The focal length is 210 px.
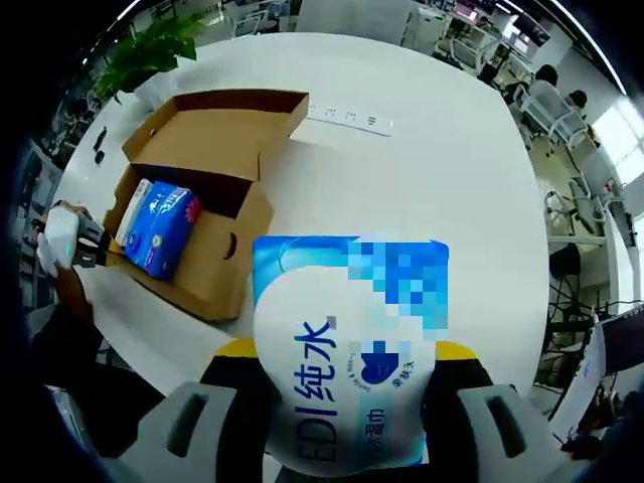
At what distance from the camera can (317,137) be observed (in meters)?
0.340

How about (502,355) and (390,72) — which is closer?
(502,355)

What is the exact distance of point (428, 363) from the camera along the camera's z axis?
0.069 meters

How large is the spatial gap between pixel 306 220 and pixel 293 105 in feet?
0.584

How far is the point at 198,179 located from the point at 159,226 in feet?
0.289

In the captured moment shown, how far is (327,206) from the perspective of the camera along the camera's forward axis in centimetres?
30.2

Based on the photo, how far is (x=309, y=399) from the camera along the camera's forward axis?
0.066 meters

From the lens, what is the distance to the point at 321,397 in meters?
0.066

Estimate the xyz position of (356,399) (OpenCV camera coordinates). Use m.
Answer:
(0.008, 0.060, 0.066)

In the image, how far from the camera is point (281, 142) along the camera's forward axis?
0.739ft

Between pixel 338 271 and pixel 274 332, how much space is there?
34mm

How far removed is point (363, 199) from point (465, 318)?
24.2 cm

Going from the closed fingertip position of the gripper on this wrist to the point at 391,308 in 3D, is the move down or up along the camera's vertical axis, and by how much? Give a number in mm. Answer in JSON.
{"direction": "up", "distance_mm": 32}

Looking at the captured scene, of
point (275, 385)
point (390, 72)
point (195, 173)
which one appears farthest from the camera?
point (390, 72)

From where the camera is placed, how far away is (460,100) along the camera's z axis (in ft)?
1.404

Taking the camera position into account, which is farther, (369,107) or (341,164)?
(369,107)

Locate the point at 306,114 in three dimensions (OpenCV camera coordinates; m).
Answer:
(-0.044, -0.191, 0.264)

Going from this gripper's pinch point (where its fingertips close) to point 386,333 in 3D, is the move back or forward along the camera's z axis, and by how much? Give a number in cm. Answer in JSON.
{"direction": "back", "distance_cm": 5.6}

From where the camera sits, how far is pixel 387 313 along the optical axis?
0.241 feet

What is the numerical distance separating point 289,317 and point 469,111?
65.4 centimetres

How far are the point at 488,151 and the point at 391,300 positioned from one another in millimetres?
515

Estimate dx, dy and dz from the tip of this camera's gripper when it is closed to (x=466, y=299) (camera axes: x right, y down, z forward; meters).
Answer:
(0.189, 0.028, 0.147)

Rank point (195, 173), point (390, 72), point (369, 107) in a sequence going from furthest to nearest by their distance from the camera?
1. point (390, 72)
2. point (369, 107)
3. point (195, 173)

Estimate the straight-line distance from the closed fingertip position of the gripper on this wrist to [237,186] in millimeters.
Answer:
201

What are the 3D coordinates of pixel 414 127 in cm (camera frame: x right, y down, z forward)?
(15.9, -24.2, 36.5)

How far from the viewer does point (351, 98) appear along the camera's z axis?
38.0 cm

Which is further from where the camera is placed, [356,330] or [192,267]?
[192,267]
